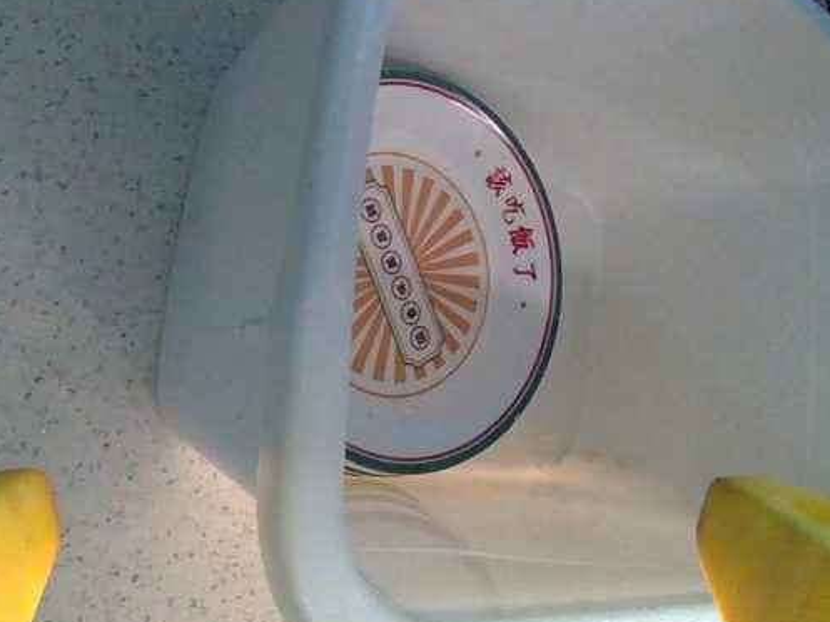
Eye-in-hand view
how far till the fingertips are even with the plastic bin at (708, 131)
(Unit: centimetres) 26.8cm
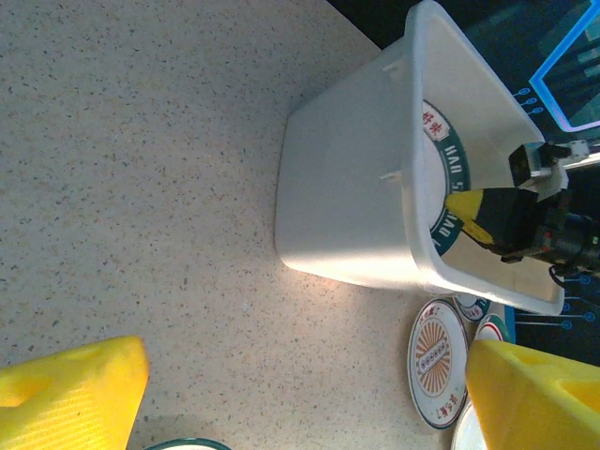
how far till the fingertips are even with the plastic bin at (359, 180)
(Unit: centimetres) 20.0cm
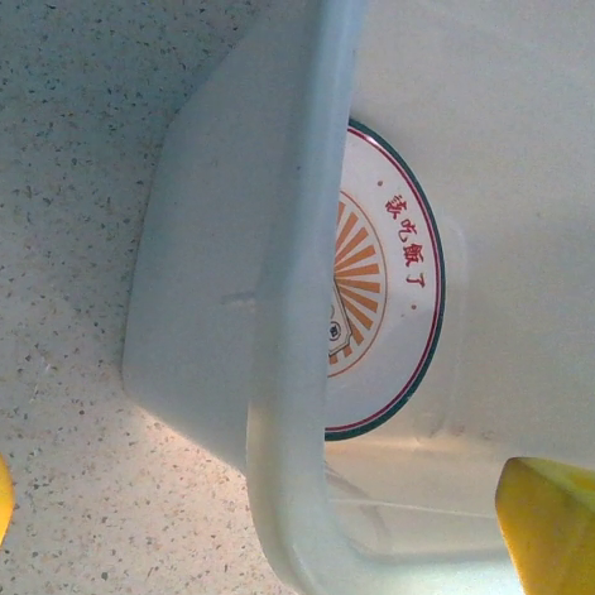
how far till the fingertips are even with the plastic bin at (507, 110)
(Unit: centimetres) 22.5cm
